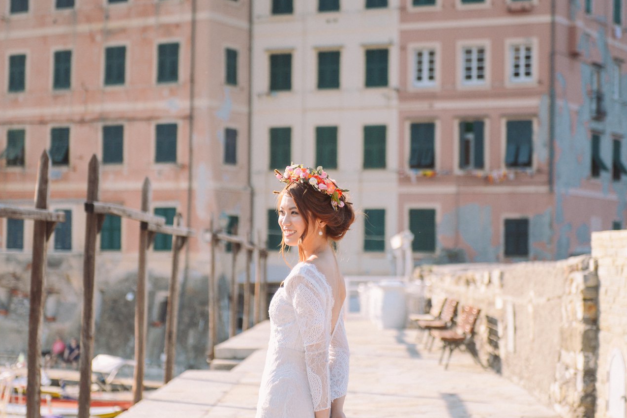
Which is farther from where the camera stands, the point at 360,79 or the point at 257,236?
the point at 360,79

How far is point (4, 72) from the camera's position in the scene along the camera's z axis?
32247mm

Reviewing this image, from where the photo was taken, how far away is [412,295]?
684 inches

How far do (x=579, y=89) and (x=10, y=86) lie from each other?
21.8 m

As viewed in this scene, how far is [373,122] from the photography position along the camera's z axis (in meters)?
29.7

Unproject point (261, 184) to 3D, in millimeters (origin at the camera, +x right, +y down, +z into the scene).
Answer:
(-1932, -910, 30388)

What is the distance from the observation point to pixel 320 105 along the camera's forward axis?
3014 cm

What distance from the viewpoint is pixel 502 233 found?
2863cm

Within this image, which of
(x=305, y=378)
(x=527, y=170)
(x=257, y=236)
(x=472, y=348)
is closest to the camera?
(x=305, y=378)

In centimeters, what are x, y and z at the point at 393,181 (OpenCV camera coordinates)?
(290, -99, 2943)

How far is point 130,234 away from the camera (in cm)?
2991

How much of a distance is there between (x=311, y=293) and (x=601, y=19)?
100 feet

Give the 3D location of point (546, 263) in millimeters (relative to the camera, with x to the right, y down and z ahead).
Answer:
(2380, 555, 8311)

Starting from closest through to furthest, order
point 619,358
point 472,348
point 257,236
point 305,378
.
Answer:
point 305,378
point 619,358
point 472,348
point 257,236

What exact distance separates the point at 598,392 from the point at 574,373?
11.6 inches

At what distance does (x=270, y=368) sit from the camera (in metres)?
3.30

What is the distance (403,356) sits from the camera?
12.1 metres

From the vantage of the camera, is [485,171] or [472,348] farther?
[485,171]

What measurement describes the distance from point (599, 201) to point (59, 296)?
66.6 feet

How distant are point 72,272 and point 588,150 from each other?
19447 millimetres

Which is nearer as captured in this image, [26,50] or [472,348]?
[472,348]

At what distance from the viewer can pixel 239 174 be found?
1193 inches

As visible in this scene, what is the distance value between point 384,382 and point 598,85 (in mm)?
24607
